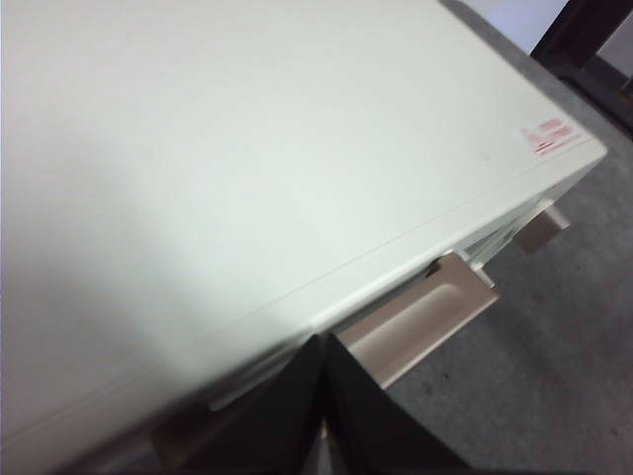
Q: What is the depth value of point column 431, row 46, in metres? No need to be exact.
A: 0.27 metres.
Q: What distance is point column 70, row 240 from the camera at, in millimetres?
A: 128 millimetres.
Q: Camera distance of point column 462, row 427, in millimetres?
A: 358 millimetres.
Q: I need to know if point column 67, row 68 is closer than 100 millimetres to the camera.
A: No.
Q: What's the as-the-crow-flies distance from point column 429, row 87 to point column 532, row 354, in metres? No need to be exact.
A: 0.30 metres.
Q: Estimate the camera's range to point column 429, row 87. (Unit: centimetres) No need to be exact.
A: 24 centimetres.
